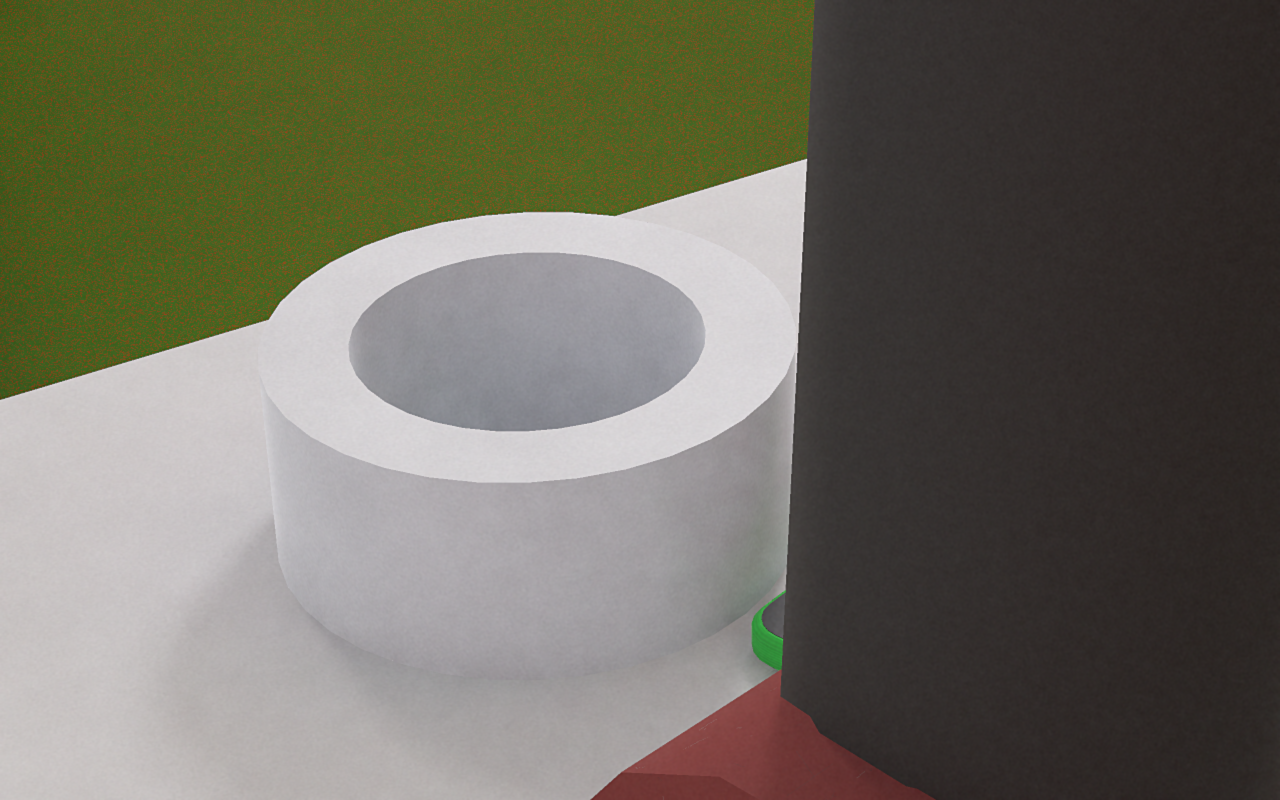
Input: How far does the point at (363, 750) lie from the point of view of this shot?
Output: 61.6 centimetres
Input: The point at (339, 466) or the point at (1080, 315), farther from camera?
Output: the point at (339, 466)
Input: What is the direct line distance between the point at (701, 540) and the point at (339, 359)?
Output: 8.7 centimetres
